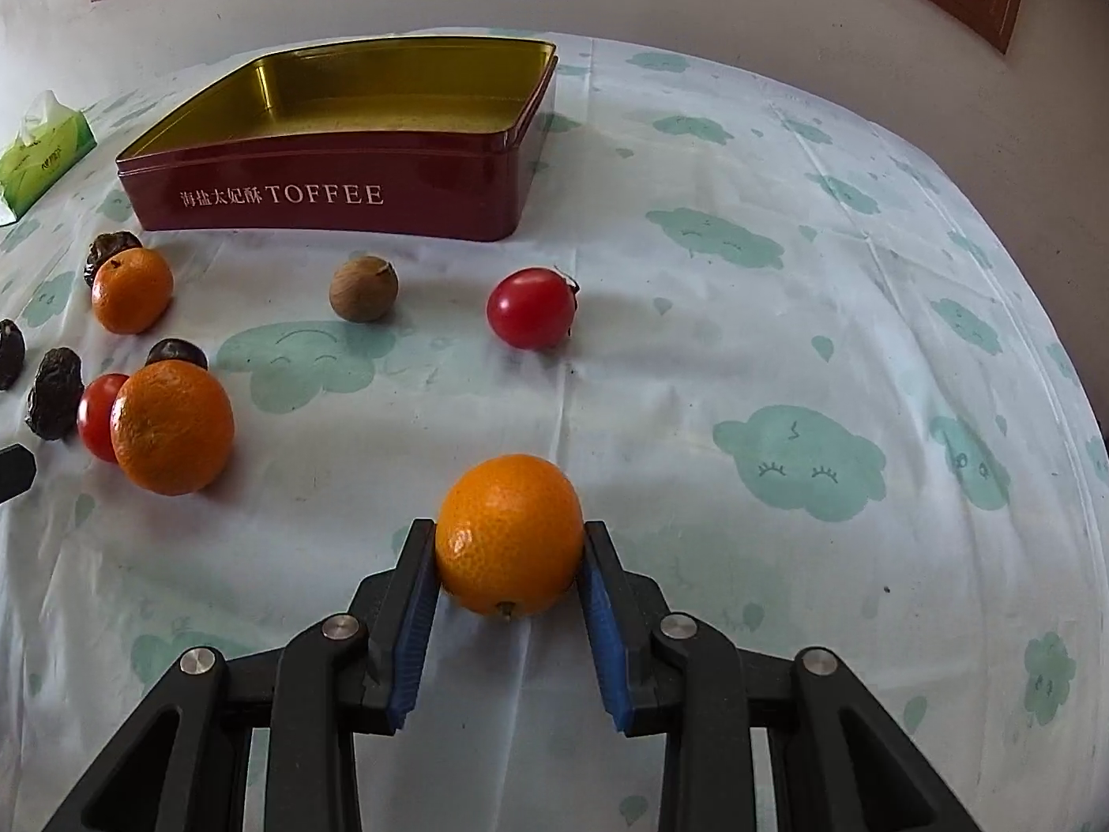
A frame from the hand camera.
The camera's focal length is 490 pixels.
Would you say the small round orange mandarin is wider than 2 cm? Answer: Yes.
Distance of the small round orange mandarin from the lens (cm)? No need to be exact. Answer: 10 cm.
